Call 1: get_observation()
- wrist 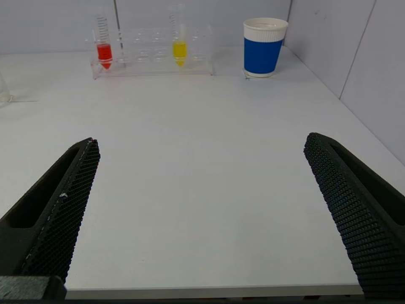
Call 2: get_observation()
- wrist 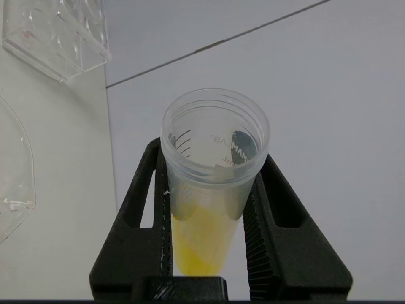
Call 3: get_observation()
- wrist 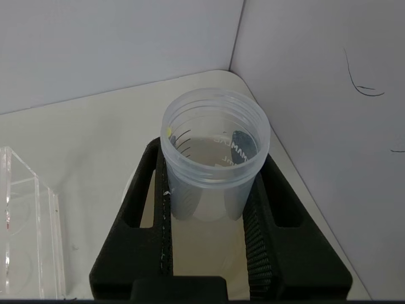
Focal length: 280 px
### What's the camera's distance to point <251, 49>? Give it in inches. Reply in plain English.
In camera coordinates, point <251, 49> has a depth of 10.2 in.

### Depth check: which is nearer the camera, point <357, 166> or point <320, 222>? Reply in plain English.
Out of point <357, 166> and point <320, 222>, closest to the camera is point <357, 166>.

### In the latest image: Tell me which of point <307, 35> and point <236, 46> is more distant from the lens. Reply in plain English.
Of the pair point <307, 35> and point <236, 46>, the one farther out is point <236, 46>.

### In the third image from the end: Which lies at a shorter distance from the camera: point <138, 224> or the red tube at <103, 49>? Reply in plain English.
Of point <138, 224> and the red tube at <103, 49>, the shallower in depth is point <138, 224>.

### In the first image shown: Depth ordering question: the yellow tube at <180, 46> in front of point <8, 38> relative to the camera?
yep

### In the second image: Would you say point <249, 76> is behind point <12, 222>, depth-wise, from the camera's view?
yep

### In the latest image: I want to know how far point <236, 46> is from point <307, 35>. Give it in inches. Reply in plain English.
Point <236, 46> and point <307, 35> are 4.2 in apart.

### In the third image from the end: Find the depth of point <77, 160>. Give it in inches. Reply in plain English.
The picture puts point <77, 160> at a depth of 4.0 in.

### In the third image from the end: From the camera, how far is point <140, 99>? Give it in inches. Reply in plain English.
The camera sees point <140, 99> at a depth of 18.0 in.

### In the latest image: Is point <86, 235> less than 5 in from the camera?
nope

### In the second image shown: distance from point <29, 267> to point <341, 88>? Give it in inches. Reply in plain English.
The straight-line distance between point <29, 267> and point <341, 88> is 14.3 in.

